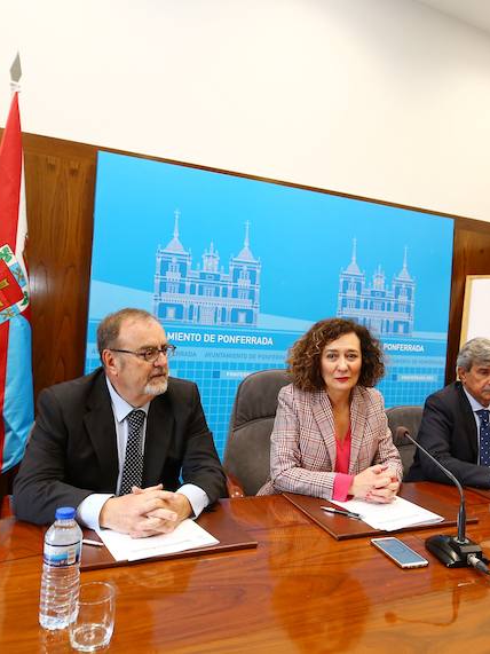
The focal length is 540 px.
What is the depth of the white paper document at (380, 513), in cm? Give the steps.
Edges: (330, 502), (443, 519)
Real size ≈ 33.6 cm
Size in pixels = √((443 − 330)² + (519 − 502)²) = 114 px
Distance = focal length × real size / size in pixels = 540 × 33.6 / 114 = 159.2 cm
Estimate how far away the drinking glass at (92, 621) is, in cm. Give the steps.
Edges: (98, 581), (88, 652)
Real size ≈ 12.2 cm
Size in pixels = √((98 − 88)² + (652 − 581)²) = 72 px
Distance = focal length × real size / size in pixels = 540 × 12.2 / 72 = 91.5 cm
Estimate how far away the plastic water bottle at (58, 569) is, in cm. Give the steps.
Edges: (65, 506), (56, 631)
Real size ≈ 22.9 cm
Size in pixels = √((65 − 56)² + (631 − 506)²) = 125 px
Distance = focal length × real size / size in pixels = 540 × 22.9 / 125 = 98.9 cm
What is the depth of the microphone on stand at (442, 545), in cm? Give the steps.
Edges: (407, 429), (454, 568)
Real size ≈ 35.5 cm
Size in pixels = √((454 − 407)² + (568 − 429)²) = 147 px
Distance = focal length × real size / size in pixels = 540 × 35.5 / 147 = 130.4 cm
